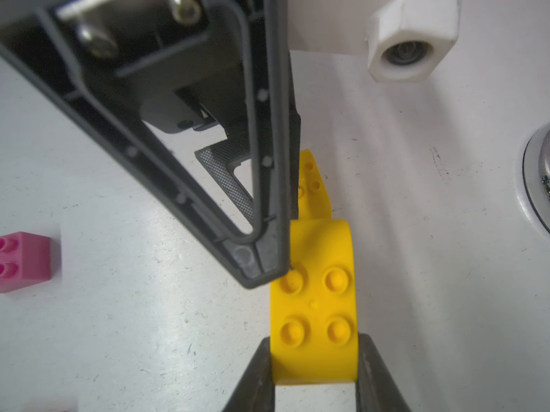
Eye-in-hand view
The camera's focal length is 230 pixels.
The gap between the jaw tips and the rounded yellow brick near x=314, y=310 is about 0.023 m.
